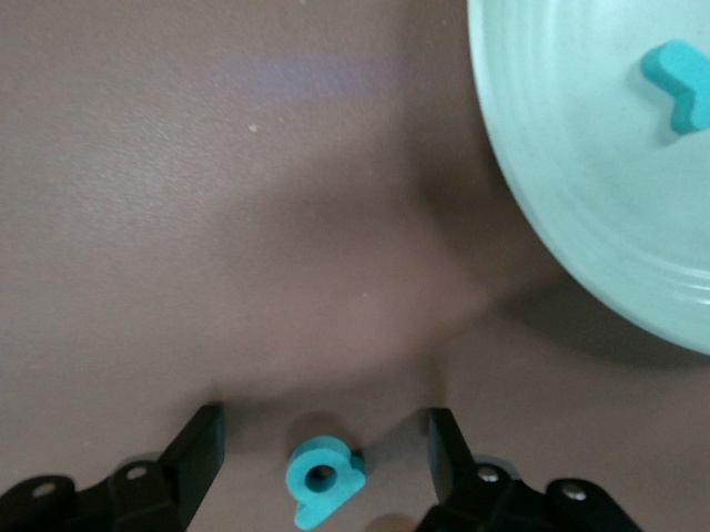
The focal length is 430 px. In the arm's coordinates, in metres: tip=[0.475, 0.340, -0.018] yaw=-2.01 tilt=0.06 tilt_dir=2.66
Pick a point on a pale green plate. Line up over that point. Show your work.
Pale green plate: at (610, 187)
Going straight down, the gripper lands at: (329, 423)
Gap right in the picture ≈ 0.088 m
Gap up in the picture ≈ 0.088 m
Picture right, in the arm's axes = (cos(yaw), sin(yaw)) = (cos(-2.01), sin(-2.01)) = (-0.425, -0.905)
Picture up, in the arm's axes = (-sin(yaw), cos(yaw)) = (0.905, -0.425)
Move = gap right * picture right + gap up * picture up = 0.088 * (-0.425, -0.905) + 0.088 * (0.905, -0.425) = (0.042, -0.117) m
Target = tip + move = (0.475, 0.340) + (0.042, -0.117) = (0.517, 0.223) m
Length of the move = sqrt(0.042^2 + (-0.117)^2) = 0.124 m
Lined up before the move (within 0.02 m)? 0.124 >= 0.02, so no
